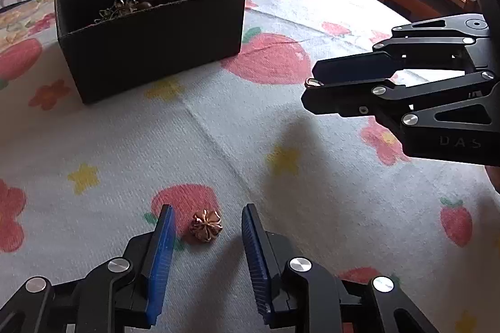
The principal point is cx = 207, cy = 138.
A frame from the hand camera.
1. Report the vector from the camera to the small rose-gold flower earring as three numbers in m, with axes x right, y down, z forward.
[-0.001, 0.038, 0.124]
